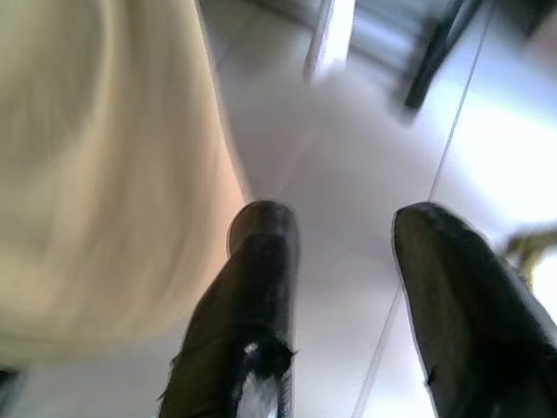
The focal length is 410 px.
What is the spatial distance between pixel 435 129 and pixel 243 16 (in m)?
0.517

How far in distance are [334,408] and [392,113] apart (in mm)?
633

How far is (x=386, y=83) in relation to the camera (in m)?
0.950

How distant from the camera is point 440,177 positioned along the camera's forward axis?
88.8 cm

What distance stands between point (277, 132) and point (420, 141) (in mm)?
330

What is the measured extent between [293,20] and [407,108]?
0.344 m

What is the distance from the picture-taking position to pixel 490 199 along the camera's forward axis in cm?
89.4

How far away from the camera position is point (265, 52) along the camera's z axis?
909 mm

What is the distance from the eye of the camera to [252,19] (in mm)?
938

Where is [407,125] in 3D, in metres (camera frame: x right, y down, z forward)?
(0.296, -0.192, 0.919)

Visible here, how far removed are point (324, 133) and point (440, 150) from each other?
0.277 metres

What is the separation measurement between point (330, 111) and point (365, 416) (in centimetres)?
61.1

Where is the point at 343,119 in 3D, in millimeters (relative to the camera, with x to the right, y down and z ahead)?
(143, -198, 891)

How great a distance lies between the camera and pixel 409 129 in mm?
917

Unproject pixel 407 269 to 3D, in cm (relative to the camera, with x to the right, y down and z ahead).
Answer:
(2.8, 1.3, 8.8)

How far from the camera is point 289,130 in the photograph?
0.858 m

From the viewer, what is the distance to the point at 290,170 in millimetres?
829

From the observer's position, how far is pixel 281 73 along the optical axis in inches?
35.38
